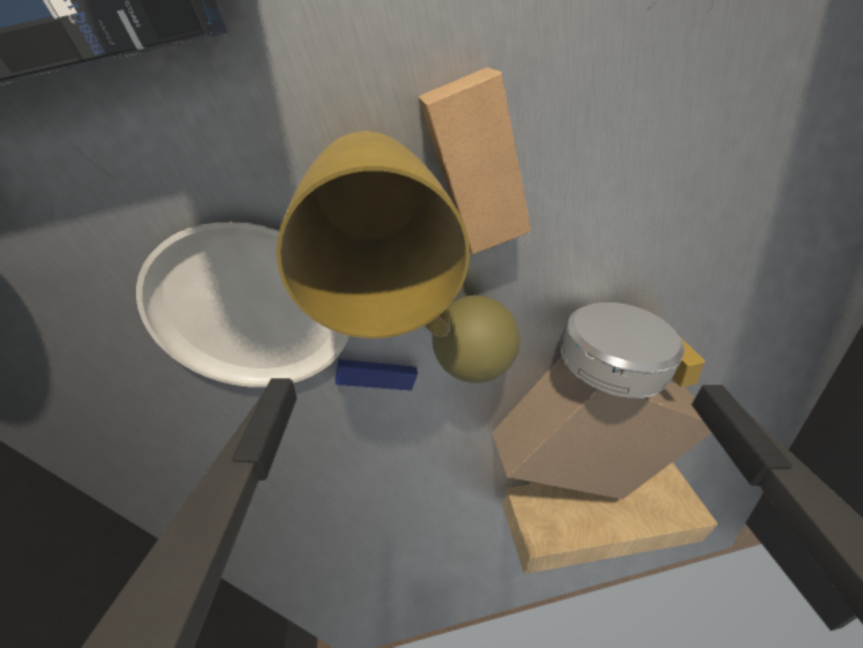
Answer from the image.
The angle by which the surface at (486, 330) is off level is 50°.
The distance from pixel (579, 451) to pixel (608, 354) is 5.5 inches.
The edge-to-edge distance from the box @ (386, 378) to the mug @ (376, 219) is 3.8 inches.
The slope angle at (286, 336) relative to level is 0°.
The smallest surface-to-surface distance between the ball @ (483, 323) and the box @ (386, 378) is 1.5 inches.
